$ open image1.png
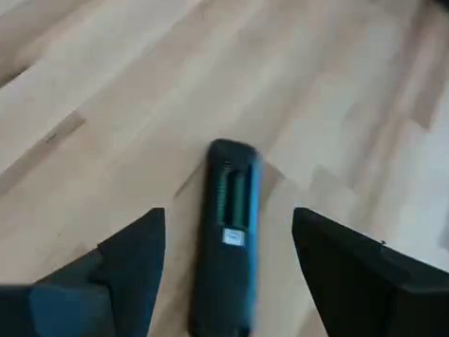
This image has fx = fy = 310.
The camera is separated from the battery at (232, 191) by 9 inches.
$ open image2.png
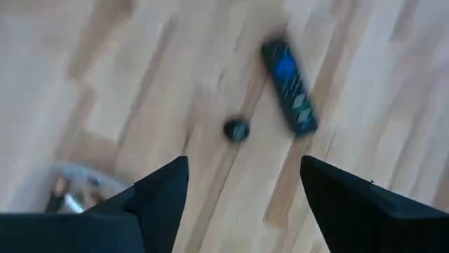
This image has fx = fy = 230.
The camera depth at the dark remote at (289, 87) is 12 inches.
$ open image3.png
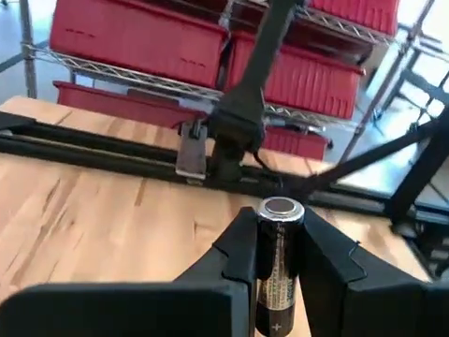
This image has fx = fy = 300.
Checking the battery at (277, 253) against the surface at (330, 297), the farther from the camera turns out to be the battery at (277, 253).
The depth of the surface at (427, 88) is 107 inches.
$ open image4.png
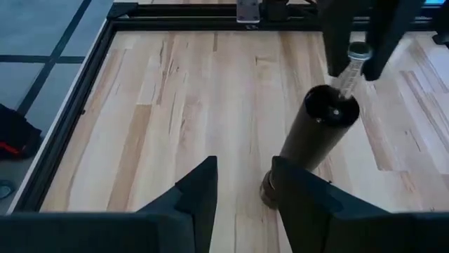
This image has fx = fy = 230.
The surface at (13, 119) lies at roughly 44 inches from the camera.
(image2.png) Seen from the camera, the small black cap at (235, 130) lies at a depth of 12 inches.
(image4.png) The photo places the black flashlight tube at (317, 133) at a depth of 7 inches.
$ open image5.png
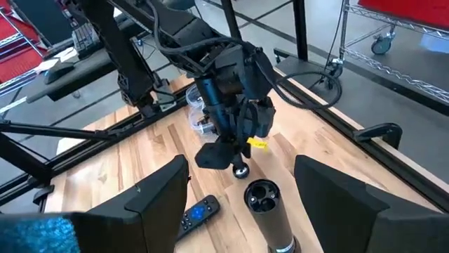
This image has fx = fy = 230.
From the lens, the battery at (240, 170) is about 18 inches away.
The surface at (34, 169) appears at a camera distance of 25 inches.
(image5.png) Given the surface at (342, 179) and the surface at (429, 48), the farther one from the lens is the surface at (429, 48).
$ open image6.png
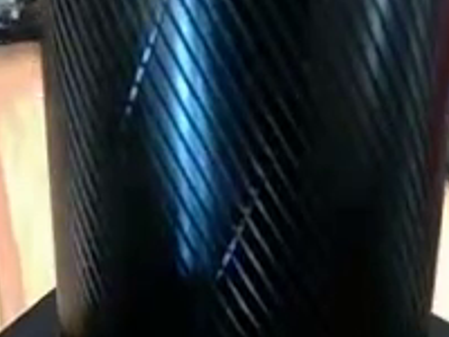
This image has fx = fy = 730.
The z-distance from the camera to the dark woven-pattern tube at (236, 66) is 2 inches.
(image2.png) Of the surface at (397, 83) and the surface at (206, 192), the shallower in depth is the surface at (206, 192).
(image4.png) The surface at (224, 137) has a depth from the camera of 14 inches.
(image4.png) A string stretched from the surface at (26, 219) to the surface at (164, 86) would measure 16 inches.
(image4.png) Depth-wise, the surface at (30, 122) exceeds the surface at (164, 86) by 33 inches.
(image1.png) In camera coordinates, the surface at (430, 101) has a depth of 15 inches.
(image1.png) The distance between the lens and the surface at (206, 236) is 8 inches.
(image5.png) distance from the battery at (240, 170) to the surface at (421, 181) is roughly 12 inches
